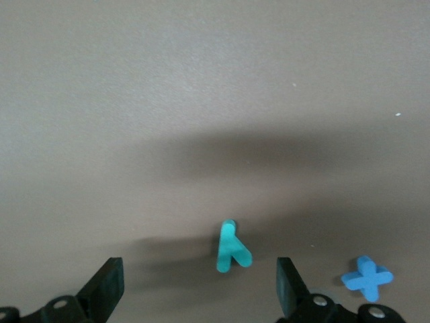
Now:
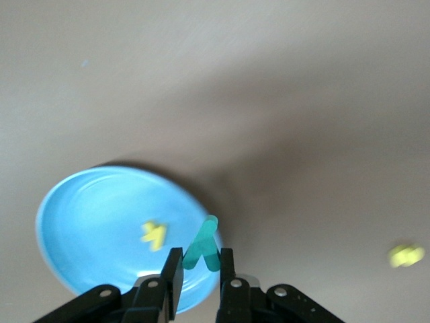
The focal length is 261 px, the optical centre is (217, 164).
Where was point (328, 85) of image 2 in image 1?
[78, 156]
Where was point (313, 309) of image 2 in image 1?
on the gripper
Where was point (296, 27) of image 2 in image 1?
[36, 79]
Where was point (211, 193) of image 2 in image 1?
out of view
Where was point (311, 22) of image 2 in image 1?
[53, 77]
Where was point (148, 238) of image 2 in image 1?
out of view
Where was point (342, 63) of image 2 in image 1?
[94, 133]
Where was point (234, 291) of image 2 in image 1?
on the gripper
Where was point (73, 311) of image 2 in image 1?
on the gripper
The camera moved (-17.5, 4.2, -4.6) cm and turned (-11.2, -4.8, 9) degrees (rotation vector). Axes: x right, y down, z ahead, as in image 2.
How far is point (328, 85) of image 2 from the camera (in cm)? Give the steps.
Same point in image 1: (78, 156)
Lens distortion: small
Without the rotation = (78, 156) rotated by (11.2, 4.8, -9) degrees = (99, 125)
Disparity in x = 99 − 328 = -229 px
Pixels from centre = 99 − 217 = -118 px
Depth = (focal length × move right − pixels from centre × move ahead) ÷ disparity = (261 × (-17.5) − (-118) × (-4.6)) ÷ (-229) = (-4567.5 − 542.8) ÷ (-229) = -5110.3 ÷ (-229) = 22.3 cm
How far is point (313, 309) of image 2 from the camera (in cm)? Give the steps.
Same point in image 1: it moves with the camera, so can't triangulate
Depth ≈ 9.7 cm
